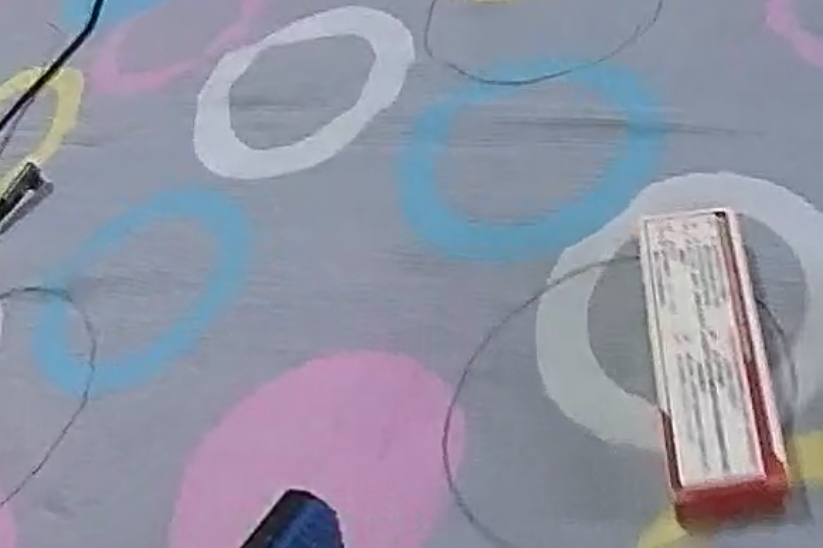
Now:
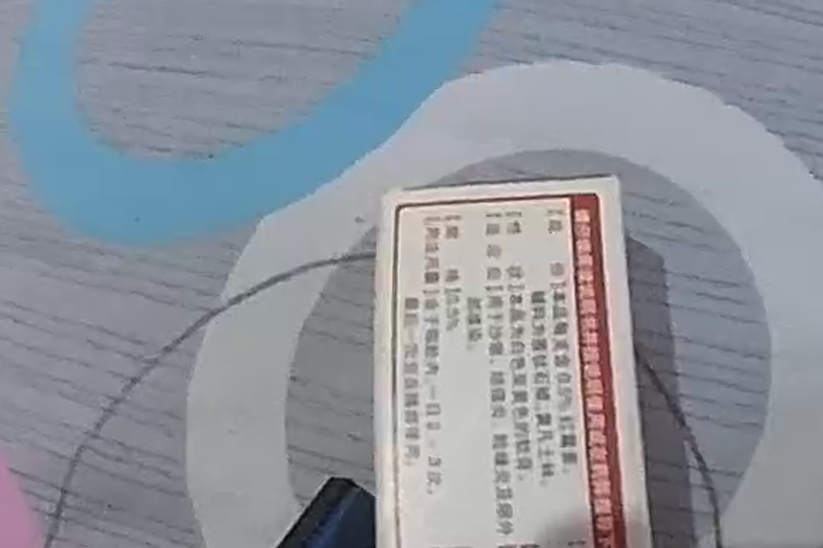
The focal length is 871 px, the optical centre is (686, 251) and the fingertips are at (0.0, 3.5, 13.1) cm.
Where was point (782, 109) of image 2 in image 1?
[803, 185]
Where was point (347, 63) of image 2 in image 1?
[593, 179]
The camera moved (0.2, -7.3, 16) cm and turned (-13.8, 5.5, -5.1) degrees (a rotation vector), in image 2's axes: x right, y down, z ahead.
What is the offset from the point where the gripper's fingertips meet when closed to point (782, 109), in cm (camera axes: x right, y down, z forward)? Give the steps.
Match in image 1: (803, 185)
Lens distortion: small
Corrected for the turn = (803, 185) rotated by (13.8, -5.5, 5.1) degrees = (737, -25)
Shift in y = -25 − 109 = -134 px
Pixels from centre = -25 − 251 = -276 px
Depth = (focal length × move down − pixels from centre × move ahead) / shift = (871 × (-7.3) − (-276) × 16) / (-134) = (-6358.3 − (-4416)) / (-134) = -1942.3 / (-134) = 14.5 cm
Right of the camera = (x − centre x) × depth / focal length = (782 − 686) × 14.5 / 871 = 1.6 cm
Down from the camera = (y − centre y) × depth / focal length = (109 − 251) × 14.5 / 871 = -2.4 cm
From the fingertips = (right, down, depth) − fingertips = (1.6, -2.4, 14.5) − (0.0, 3.5, 13.1) = (1.6, -5.9, 1.4) cm
Between the fingers? no
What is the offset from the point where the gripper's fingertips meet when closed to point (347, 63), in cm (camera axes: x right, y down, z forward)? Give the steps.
Match in image 1: (593, 179)
Lens distortion: too large to triangulate
Depth ≈ 14.4 cm
Right of the camera ≈ -6.0 cm
Down from the camera ≈ -3.3 cm
From the fingertips = (right, down, depth) − fingertips = (-6.0, -3.3, 14.4) − (0.0, 3.5, 13.1) = (-6.0, -6.8, 1.3) cm
Between the fingers? no
